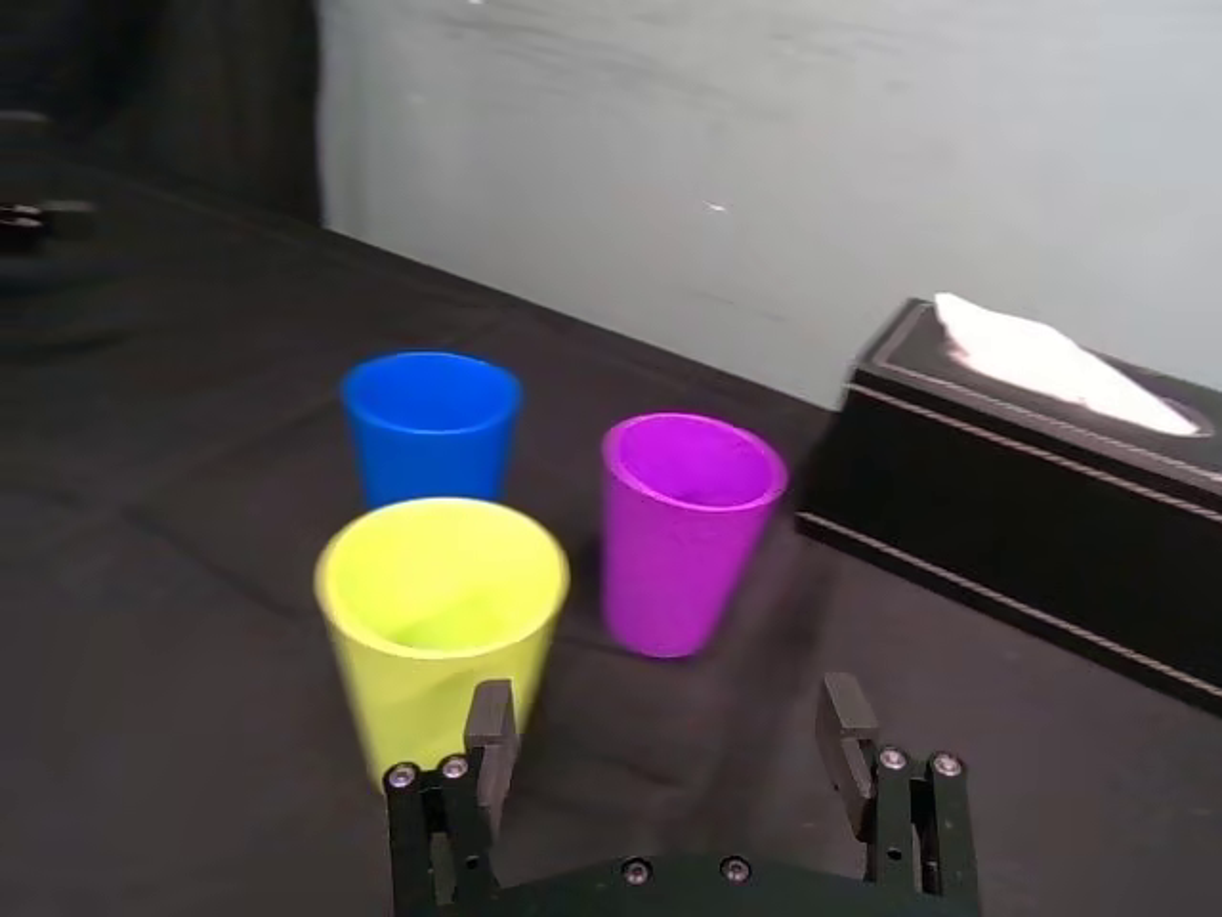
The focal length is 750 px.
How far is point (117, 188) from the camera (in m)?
0.67
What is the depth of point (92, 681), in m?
0.25
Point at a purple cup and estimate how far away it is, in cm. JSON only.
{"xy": [688, 526], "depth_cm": 24.9}
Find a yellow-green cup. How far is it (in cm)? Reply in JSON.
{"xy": [442, 619], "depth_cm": 24.4}
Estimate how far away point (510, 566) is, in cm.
23.1
